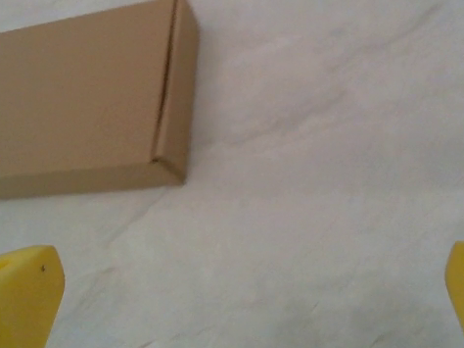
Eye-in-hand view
### How far is the box at (73,105) beyond where the jaws currently end, along the gripper axis? I need it in cm. Digits only.
18.5

### Sideways adjustment for the box at (73,105)? I need it in cm. Digits only. Count right as positive.
-12.8

